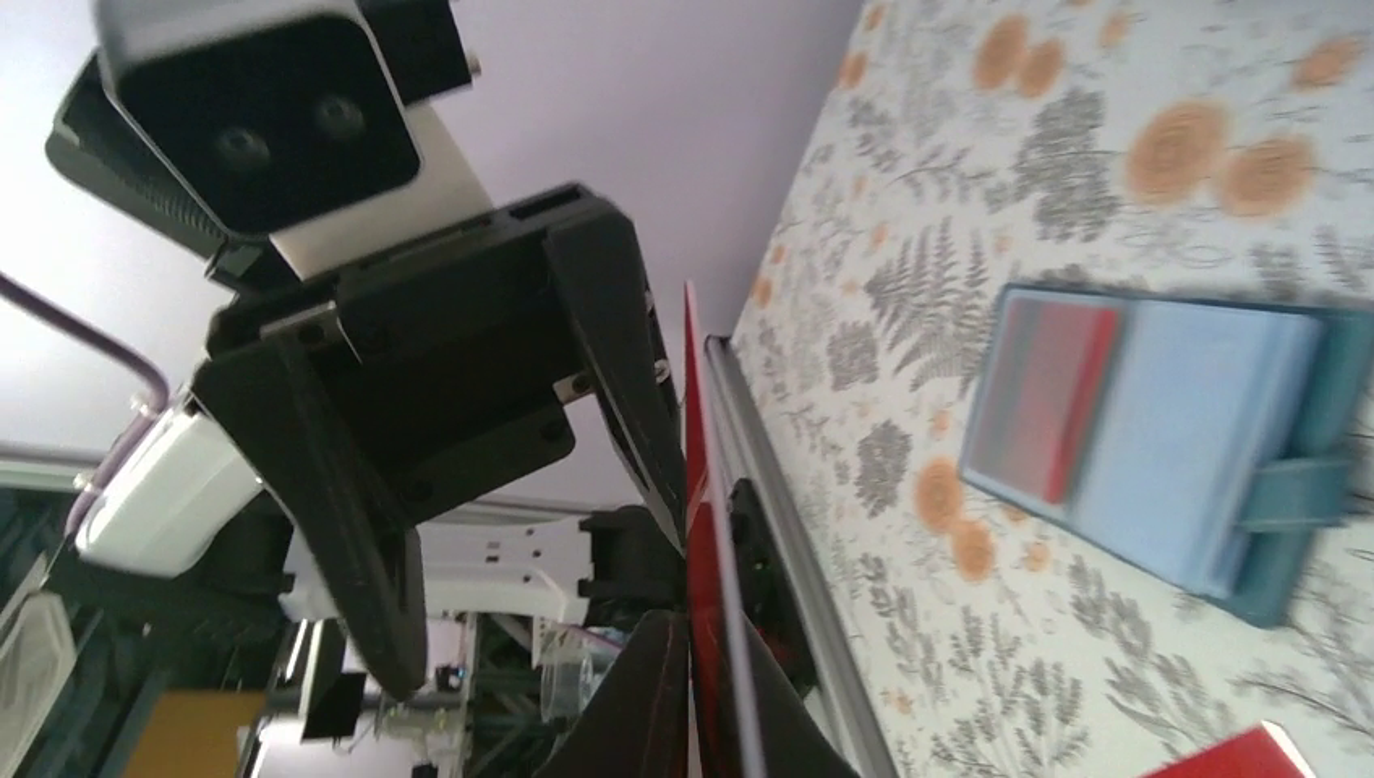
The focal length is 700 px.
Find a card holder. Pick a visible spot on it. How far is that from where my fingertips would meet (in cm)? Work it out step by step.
Where the fingertips would meet: at (704, 642), depth ≈ 9.5 cm
Card holder: at (1219, 519), depth ≈ 22.6 cm
Forward = object depth - fingertip depth = 22.6 - 9.5 = 13.1 cm
Right of the fingertips ≈ 17.2 cm
Down from the fingertips ≈ 0.7 cm
Straight-line distance = √(forward² + right² + down²) = √(13.1² + 17.2² + 0.7²) = 21.6 cm
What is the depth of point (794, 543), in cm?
52.7
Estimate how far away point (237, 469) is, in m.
0.335
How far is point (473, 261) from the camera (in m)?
0.159
